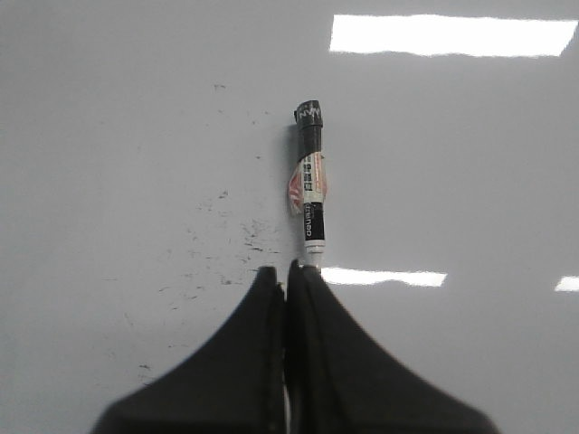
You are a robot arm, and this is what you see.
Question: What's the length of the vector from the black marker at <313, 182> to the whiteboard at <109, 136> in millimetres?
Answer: 166 mm

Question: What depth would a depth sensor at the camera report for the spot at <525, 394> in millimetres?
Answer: 324 mm

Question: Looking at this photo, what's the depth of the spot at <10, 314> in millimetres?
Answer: 321 mm

